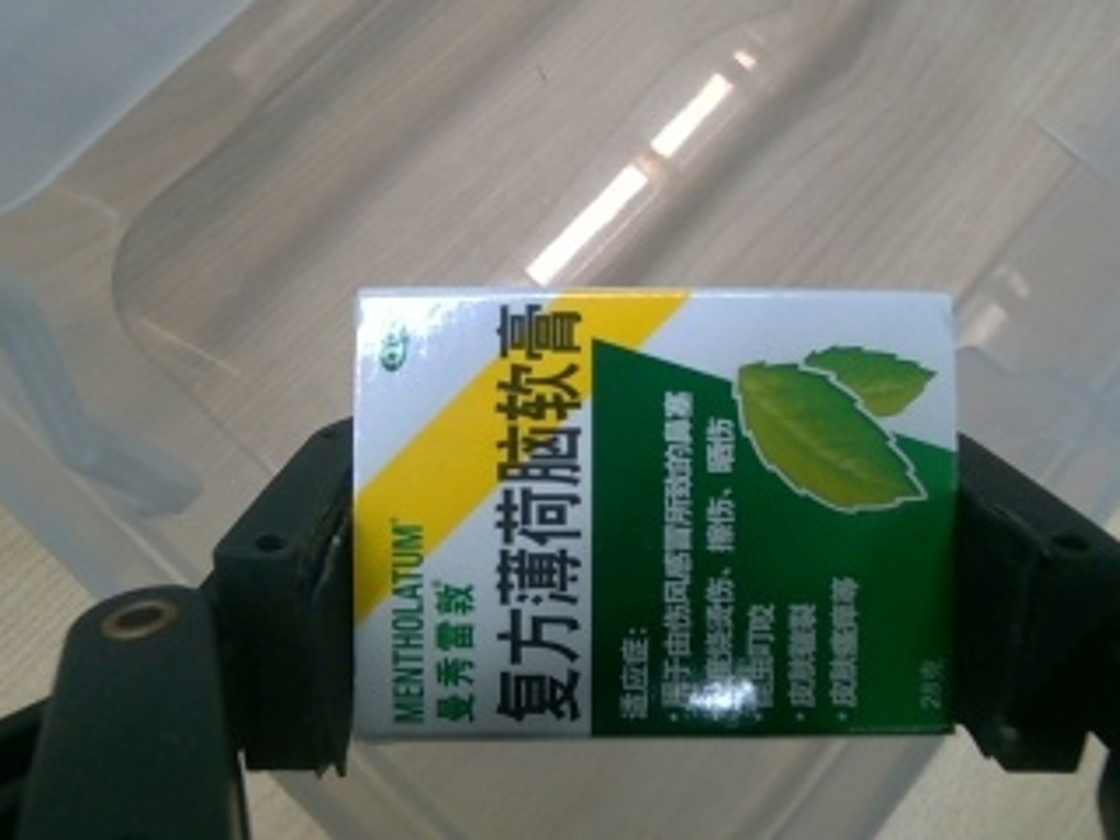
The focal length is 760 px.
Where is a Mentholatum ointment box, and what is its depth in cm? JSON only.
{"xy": [656, 460], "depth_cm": 7.7}
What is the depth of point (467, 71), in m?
0.206
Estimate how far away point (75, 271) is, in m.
0.191
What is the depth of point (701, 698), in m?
0.077
